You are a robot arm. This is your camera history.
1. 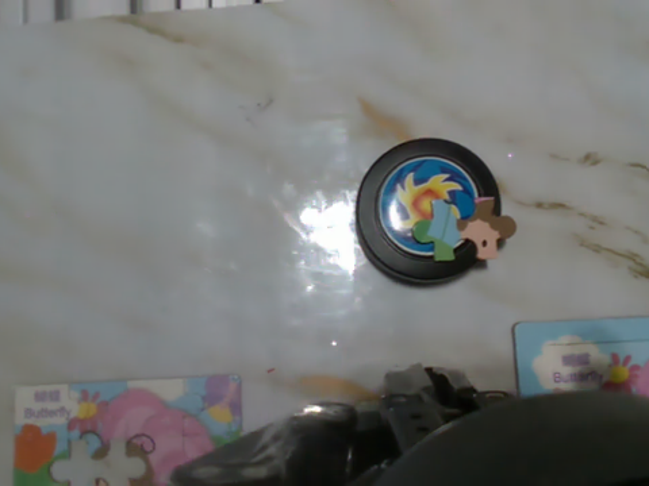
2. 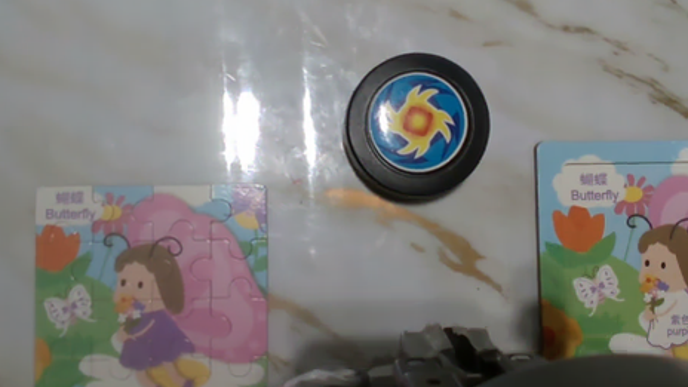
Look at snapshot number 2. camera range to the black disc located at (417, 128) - 335mm
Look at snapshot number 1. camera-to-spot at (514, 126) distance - 341mm
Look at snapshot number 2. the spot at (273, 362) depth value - 357mm
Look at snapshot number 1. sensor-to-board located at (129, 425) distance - 325mm
